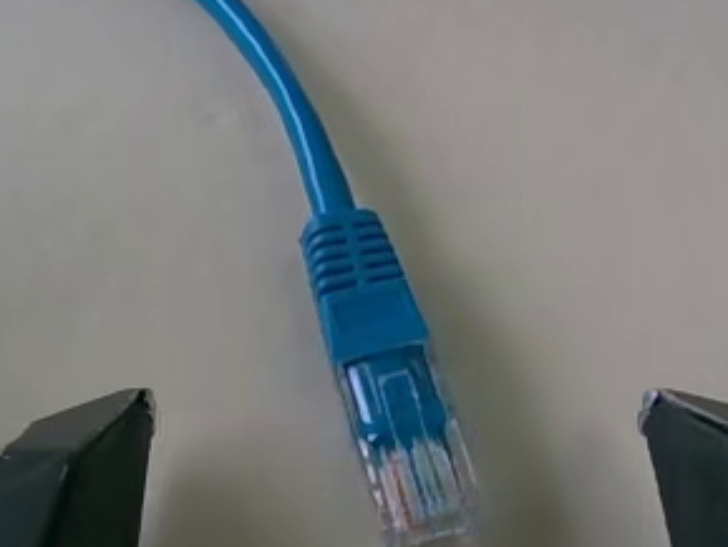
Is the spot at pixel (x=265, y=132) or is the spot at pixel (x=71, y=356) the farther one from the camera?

spot at pixel (x=265, y=132)

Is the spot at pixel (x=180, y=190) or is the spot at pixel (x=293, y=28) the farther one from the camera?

spot at pixel (x=293, y=28)

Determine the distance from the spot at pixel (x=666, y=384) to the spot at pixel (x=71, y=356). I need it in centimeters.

7.1

